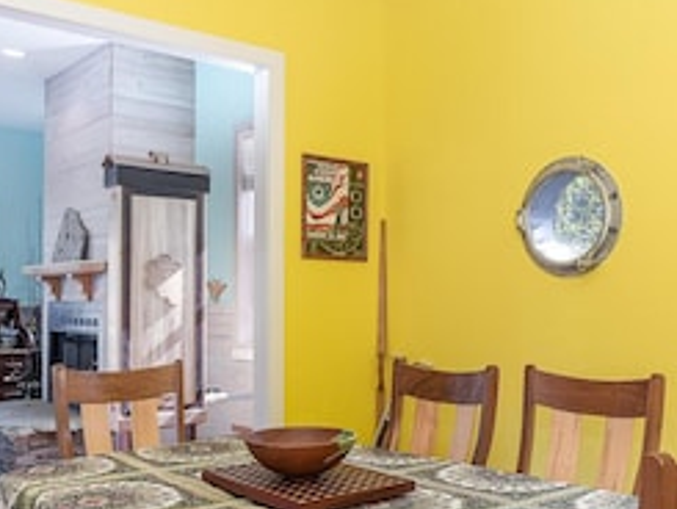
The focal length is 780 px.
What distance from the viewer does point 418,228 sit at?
378 centimetres

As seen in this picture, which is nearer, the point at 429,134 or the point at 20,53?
the point at 429,134

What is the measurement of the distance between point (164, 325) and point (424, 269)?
2533mm

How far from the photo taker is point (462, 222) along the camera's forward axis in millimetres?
3557

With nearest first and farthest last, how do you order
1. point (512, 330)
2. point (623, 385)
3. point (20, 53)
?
1. point (623, 385)
2. point (512, 330)
3. point (20, 53)

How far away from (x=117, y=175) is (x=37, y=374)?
2.53 meters

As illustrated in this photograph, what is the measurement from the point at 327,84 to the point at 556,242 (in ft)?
4.56

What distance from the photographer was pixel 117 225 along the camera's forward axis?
5388 millimetres

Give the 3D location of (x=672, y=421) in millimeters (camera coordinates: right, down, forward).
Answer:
(1201, 605, 2710)

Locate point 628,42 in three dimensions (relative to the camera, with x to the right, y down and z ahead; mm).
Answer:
(1092, -781, 2947)

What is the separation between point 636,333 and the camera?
9.29 ft

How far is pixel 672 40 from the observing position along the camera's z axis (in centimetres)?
281

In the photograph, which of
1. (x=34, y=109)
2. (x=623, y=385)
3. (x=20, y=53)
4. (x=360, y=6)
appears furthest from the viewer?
(x=34, y=109)

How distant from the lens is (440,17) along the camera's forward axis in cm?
375

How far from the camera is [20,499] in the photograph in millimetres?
1695

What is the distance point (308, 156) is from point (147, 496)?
2.29 meters

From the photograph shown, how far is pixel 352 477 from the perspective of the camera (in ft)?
5.82

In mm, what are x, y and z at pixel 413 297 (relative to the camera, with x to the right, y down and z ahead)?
(371, 221, 3791)

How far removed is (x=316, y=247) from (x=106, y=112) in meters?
2.58

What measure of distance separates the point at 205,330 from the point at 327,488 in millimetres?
4319

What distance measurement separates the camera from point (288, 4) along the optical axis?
3706 mm

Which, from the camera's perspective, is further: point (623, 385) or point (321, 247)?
point (321, 247)
